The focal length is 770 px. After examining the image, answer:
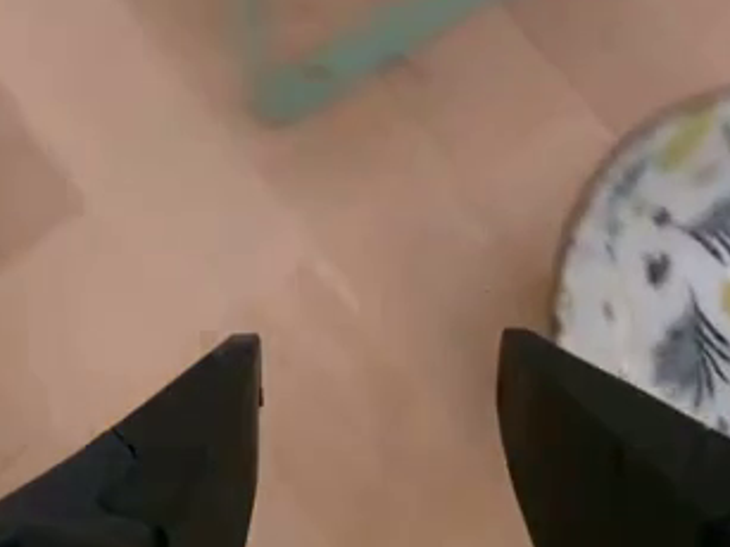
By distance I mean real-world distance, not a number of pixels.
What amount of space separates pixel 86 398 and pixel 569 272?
0.141 meters

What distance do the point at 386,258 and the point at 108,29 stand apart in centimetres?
11.2

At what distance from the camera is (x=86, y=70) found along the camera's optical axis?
22.7cm

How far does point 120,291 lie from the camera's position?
0.216m

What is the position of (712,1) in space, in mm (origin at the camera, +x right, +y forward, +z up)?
(112, 256, 89)

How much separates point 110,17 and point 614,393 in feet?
0.662

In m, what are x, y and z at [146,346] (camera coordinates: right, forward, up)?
(-0.062, 0.215, -0.020)

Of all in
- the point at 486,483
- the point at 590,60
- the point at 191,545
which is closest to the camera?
the point at 191,545

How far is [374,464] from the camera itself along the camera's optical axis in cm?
21.6

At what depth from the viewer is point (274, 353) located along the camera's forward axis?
21.9 centimetres

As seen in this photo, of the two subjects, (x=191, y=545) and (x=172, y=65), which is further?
(x=172, y=65)

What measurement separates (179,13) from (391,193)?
0.287 feet

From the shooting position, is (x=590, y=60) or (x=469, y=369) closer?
(x=469, y=369)

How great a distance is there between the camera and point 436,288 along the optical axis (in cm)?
22.7

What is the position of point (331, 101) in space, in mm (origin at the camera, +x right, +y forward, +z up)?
(-11, 234, 53)

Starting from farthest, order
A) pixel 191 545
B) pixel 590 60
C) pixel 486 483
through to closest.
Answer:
pixel 590 60
pixel 486 483
pixel 191 545

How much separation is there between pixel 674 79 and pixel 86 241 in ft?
0.616

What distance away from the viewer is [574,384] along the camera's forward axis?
90mm

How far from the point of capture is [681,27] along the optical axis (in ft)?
0.828

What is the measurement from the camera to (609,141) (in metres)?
0.242

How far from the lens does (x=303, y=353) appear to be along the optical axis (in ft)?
0.720

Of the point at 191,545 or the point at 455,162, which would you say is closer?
the point at 191,545

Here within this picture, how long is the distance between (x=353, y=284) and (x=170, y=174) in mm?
63
